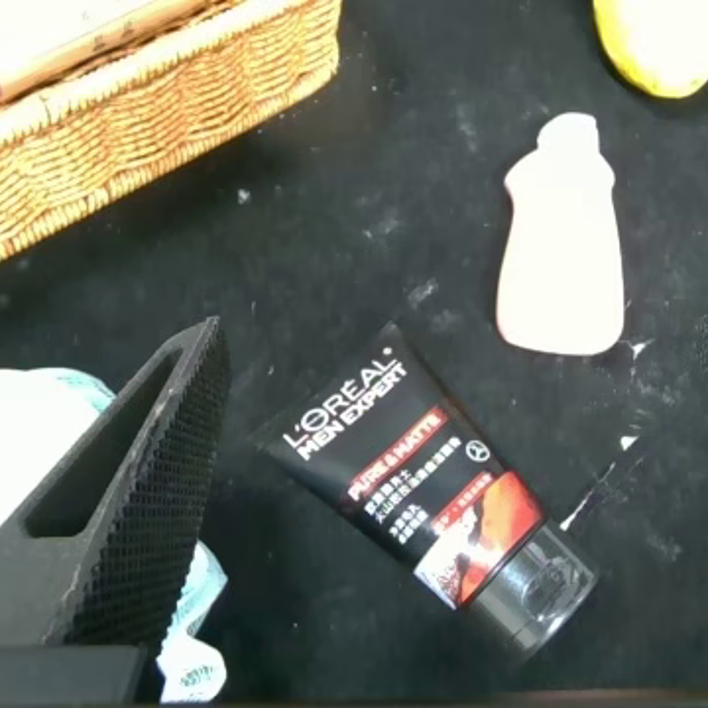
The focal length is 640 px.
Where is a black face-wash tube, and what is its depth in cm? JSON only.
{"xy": [378, 443], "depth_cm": 23.8}
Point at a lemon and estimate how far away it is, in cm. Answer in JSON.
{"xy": [663, 36], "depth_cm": 31.0}
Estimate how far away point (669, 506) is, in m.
0.276
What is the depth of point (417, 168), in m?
0.300
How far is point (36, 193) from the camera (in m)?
0.230
